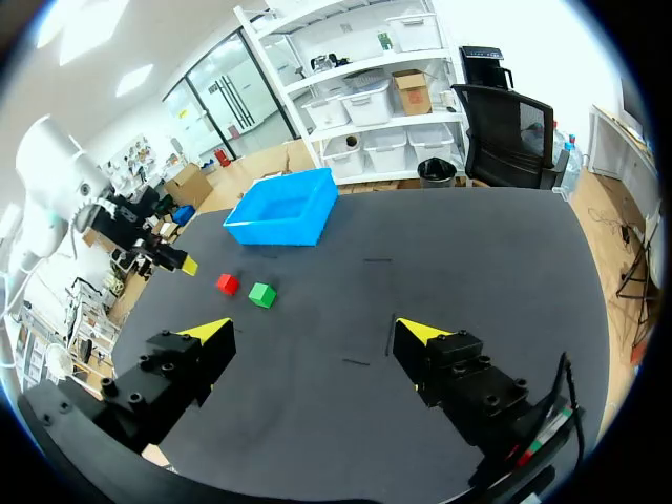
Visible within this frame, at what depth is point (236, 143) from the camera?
11.844 ft

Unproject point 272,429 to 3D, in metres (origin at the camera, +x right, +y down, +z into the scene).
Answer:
(-0.067, 0.244, 0.211)

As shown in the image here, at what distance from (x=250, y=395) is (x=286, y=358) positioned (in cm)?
8.3

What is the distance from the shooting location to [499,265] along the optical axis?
9.58 inches

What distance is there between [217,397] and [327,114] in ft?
5.142

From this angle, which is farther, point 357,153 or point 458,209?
point 357,153

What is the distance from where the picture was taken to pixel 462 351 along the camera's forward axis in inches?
2.47

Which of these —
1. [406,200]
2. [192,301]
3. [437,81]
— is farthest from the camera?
[437,81]

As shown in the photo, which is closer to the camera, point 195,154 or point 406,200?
point 406,200

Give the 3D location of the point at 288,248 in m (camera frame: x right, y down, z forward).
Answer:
(-0.070, 0.006, 0.443)

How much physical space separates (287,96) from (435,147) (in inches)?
41.02

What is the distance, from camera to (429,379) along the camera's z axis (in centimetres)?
6.6

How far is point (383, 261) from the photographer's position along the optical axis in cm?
33.5

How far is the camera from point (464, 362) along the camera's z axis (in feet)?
0.203

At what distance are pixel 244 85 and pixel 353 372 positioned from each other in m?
4.046

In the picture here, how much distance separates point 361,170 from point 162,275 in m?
1.435

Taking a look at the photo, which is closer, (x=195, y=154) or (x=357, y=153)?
(x=357, y=153)

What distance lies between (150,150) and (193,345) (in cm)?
469.3

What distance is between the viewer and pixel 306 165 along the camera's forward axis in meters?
2.310

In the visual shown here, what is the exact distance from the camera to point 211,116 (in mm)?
3201

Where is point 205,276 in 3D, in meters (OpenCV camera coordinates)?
(-0.292, 0.078, 0.493)

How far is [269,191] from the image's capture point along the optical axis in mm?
567

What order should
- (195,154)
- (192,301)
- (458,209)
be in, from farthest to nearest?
(195,154), (192,301), (458,209)
